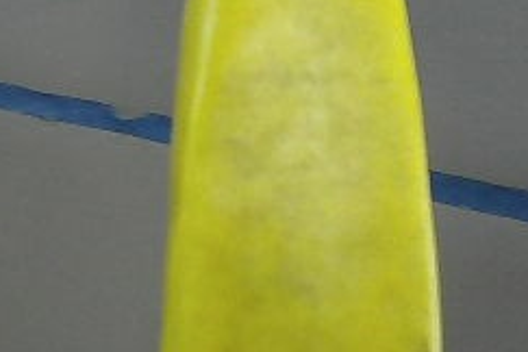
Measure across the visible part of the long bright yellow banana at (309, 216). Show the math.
Actual size ≈ 3.7 cm
Edges: (172, 216), (431, 216)
Apparent size = 431 − 172 = 259 px
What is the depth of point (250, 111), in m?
0.143
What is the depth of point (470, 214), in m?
0.332
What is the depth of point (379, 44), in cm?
15.1
